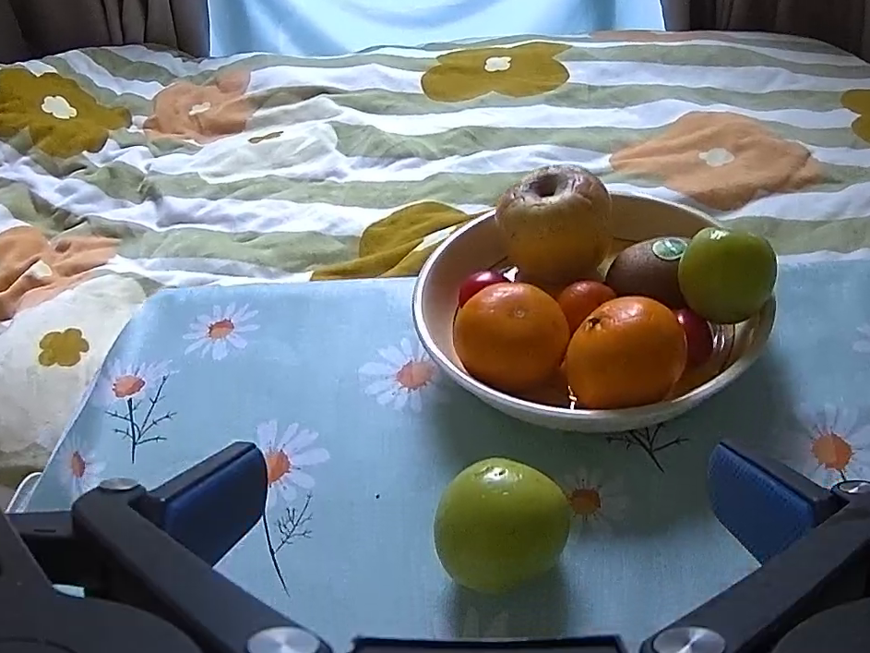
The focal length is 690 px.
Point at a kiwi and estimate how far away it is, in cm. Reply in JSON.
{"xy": [643, 270], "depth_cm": 37.6}
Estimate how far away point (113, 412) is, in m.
0.374
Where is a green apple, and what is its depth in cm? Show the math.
Pixel: (499, 520)
Opposite edges: (437, 506), (562, 548)
Size in pixels = √((562 - 437)² + (548 - 506)²) = 132 px
True size ≈ 5.2 cm
Distance from the camera = focal length · true size / size in pixels = 690 · 5.2 / 132 = 27.2 cm
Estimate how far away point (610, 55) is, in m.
1.166
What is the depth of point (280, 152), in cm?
104.6
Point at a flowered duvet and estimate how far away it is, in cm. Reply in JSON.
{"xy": [43, 195], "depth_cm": 97.8}
